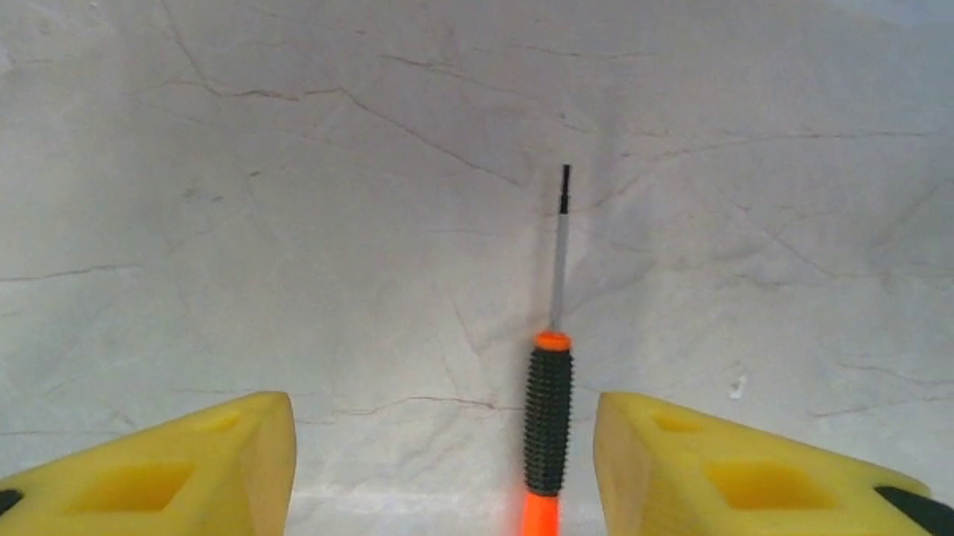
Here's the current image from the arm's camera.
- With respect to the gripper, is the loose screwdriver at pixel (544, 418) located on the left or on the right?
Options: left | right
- right
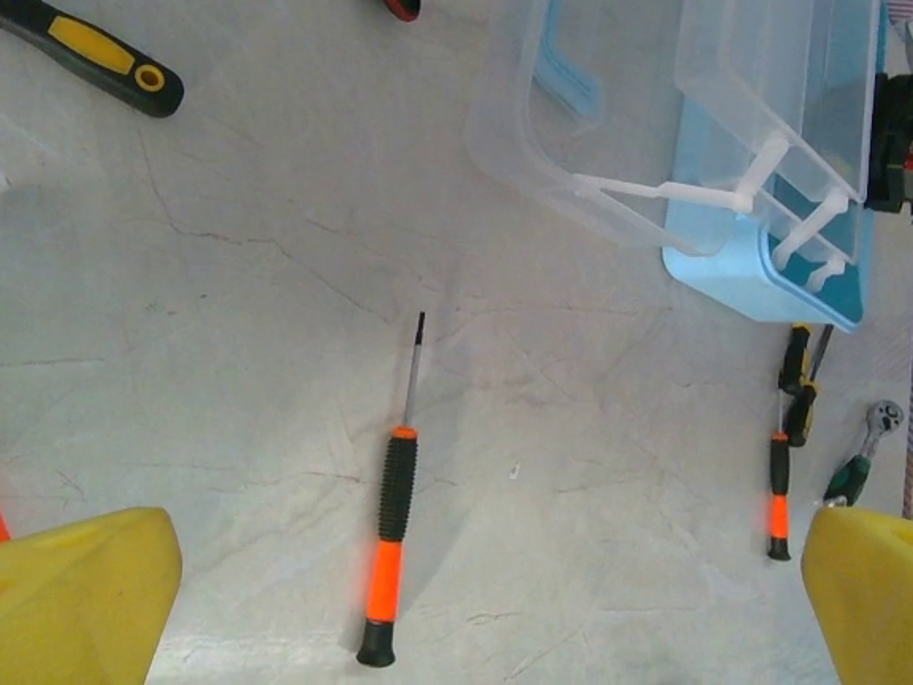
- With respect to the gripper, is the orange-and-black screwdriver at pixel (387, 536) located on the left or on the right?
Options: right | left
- left
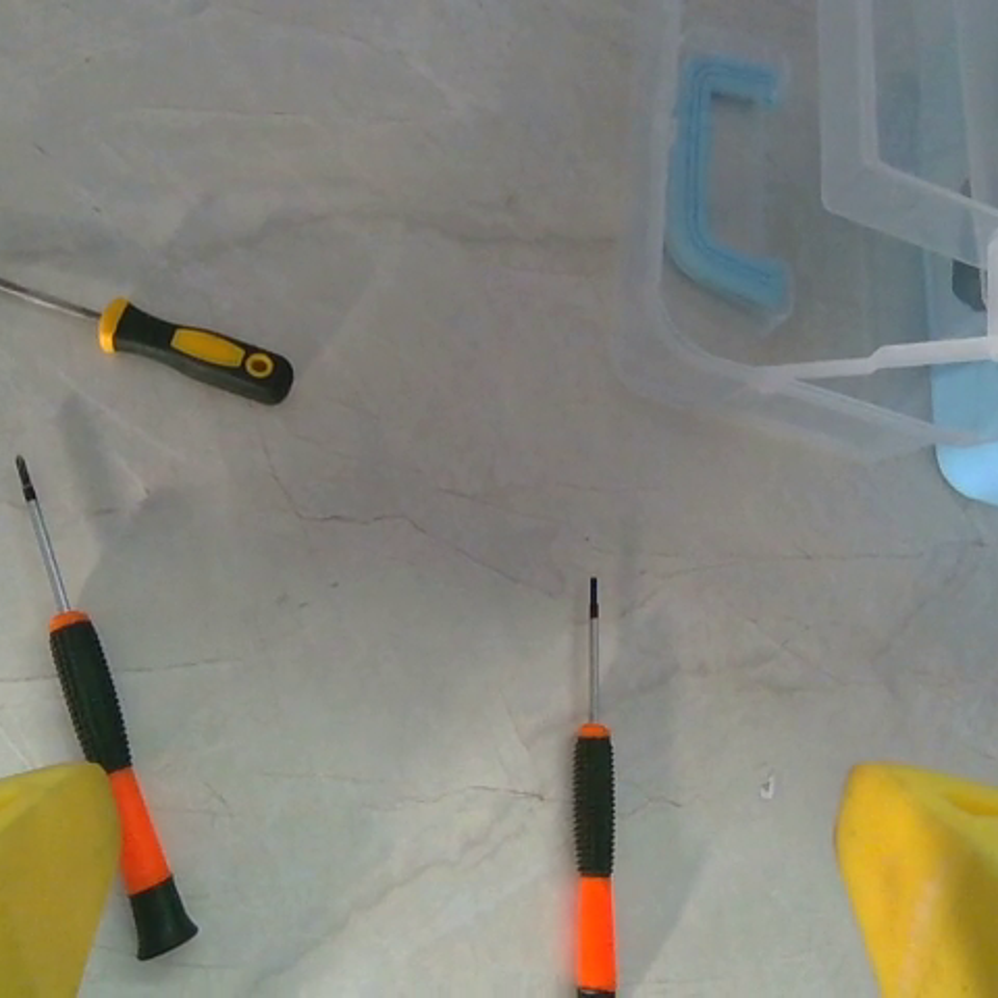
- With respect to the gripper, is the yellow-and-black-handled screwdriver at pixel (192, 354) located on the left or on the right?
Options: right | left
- left
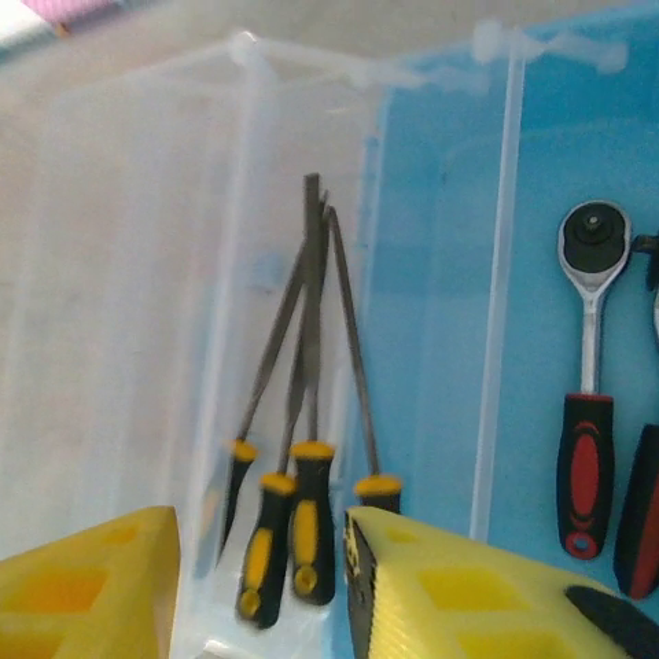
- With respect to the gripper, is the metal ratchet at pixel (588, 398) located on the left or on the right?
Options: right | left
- right
